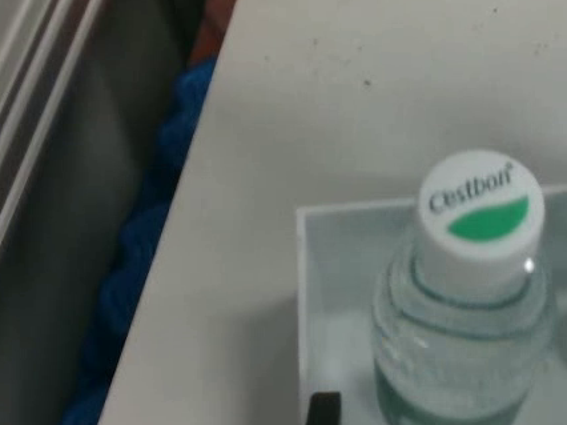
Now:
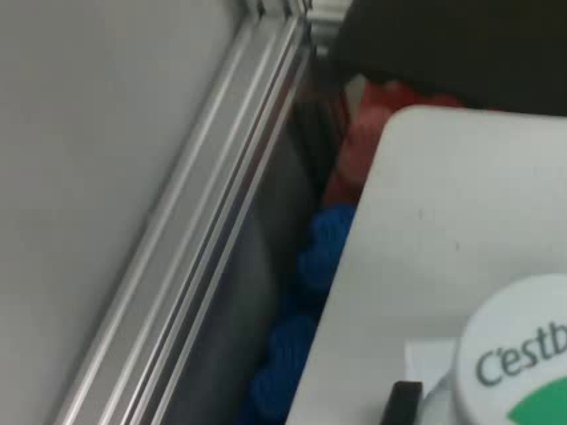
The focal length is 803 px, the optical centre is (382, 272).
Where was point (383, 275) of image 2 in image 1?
[265, 125]
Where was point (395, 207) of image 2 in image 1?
[279, 33]
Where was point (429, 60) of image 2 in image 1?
out of view
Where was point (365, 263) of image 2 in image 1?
[238, 109]
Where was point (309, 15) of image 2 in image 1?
out of view
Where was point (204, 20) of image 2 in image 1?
out of view
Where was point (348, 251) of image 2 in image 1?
[213, 93]
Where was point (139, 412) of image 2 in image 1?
out of view
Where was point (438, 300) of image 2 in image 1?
[342, 158]
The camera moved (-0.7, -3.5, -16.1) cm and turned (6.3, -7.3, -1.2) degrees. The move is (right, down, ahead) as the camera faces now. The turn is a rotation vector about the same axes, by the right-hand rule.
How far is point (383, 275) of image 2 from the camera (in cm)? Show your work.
Match in image 1: (265, 125)
Lens distortion: small
Without the rotation = (265, 125) rotated by (-6.3, 7.3, 1.2) degrees = (371, 215)
Shift in y = 215 - 275 = -60 px
Pixels from centre = 215 - 272 = -57 px
Depth = (focal length * move down - pixels from centre * move ahead) / shift = (803 * (-3.5) - (-57) * (-16.1)) / (-60) = (-2810.5 - 917.7) / (-60) = -3728.2 / (-60) = 62.1 cm
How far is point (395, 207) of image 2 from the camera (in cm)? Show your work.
Match in image 1: (279, 33)
Lens distortion: small
Without the rotation = (279, 33) rotated by (-6.3, 7.3, 1.2) degrees = (387, 127)
Shift in y = 127 - 207 = -80 px
Pixels from centre = 127 - 272 = -145 px
Depth = (focal length * move down - pixels from centre * move ahead) / shift = (803 * (-3.5) - (-145) * (-16.1)) / (-80) = (-2810.5 - 2334.5) / (-80) = -5145 / (-80) = 64.3 cm
